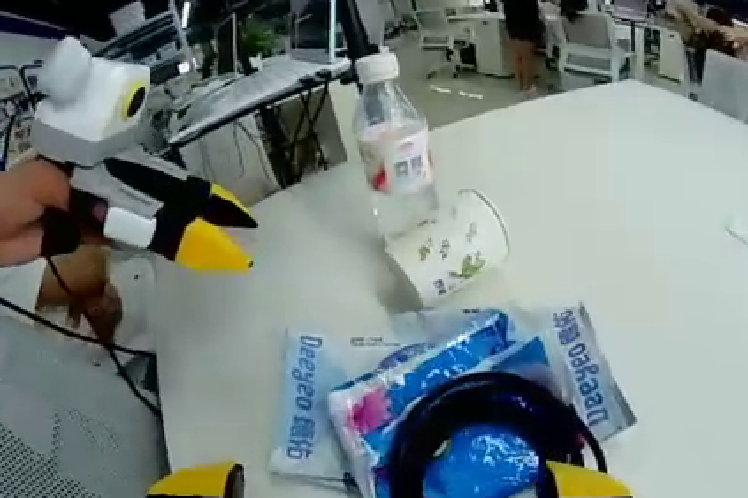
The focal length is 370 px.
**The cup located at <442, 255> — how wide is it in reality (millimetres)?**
Approx. 53 mm

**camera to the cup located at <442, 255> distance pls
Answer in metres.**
Approx. 0.253 m

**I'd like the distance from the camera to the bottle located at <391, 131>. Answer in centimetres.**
Approx. 26.1 cm

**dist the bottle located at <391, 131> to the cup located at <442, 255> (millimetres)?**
Approx. 103 mm

